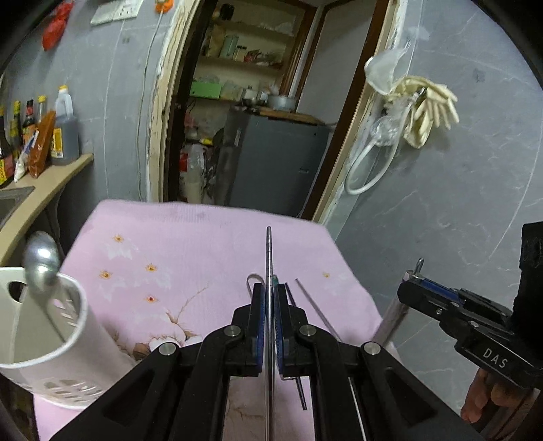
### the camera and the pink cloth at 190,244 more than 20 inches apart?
Nope

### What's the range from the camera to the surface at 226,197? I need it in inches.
49.0 inches

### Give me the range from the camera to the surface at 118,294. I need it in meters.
0.196 meters

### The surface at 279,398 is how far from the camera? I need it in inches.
6.5 inches

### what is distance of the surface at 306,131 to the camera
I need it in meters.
1.015 meters

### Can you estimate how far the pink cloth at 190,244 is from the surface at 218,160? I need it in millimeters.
1336 millimeters

